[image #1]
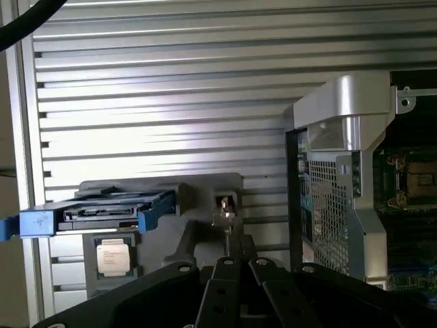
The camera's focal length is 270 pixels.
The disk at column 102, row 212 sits 8.3 inches from the camera.
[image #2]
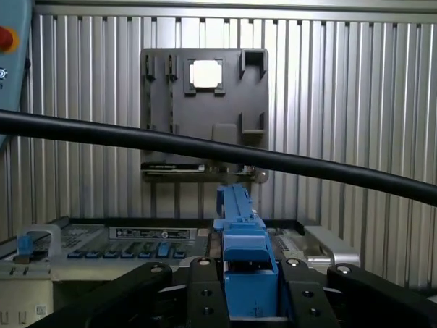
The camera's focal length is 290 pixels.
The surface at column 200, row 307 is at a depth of 3.1 inches.
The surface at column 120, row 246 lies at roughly 15.5 inches from the camera.
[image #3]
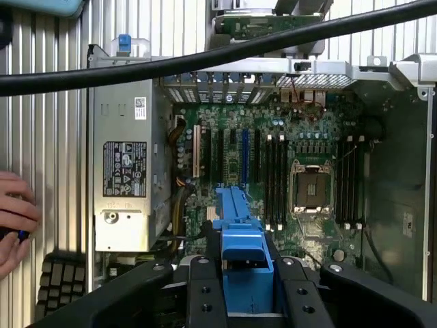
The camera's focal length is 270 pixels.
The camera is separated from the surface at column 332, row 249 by 18.4 inches.
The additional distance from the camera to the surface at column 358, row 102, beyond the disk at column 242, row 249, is 13.9 inches.
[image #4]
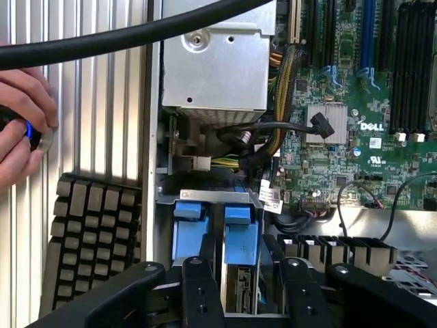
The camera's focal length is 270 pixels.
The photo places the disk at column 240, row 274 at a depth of 7.1 inches.
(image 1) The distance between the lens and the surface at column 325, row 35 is 14.1 inches.
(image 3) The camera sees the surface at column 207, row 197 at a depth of 18.2 inches.
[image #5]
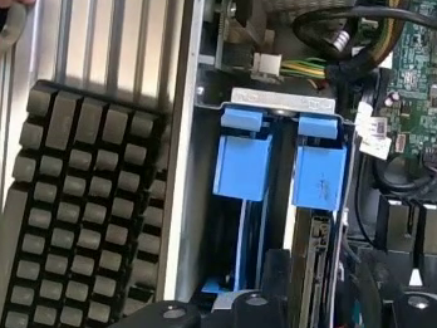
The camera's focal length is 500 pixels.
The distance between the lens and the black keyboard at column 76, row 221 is 14.5 inches.
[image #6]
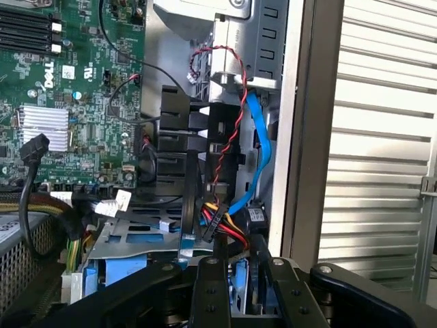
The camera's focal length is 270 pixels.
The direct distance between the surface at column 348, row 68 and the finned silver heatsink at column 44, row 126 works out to 16.1 inches.
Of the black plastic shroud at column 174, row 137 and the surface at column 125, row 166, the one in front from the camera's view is the black plastic shroud at column 174, row 137.
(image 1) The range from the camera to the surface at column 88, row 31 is 14.1 inches.
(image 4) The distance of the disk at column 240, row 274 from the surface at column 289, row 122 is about 4.9 inches.
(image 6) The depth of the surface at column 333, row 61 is 7.6 inches.
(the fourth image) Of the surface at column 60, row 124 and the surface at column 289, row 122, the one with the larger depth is the surface at column 60, row 124.
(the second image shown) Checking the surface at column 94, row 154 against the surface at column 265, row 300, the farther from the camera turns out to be the surface at column 94, row 154.
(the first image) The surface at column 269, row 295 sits 3.2 inches from the camera.
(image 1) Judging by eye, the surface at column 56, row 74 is 14.2 inches from the camera.
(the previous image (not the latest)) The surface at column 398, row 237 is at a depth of 10.6 inches.
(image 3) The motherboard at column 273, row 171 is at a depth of 18.1 inches.
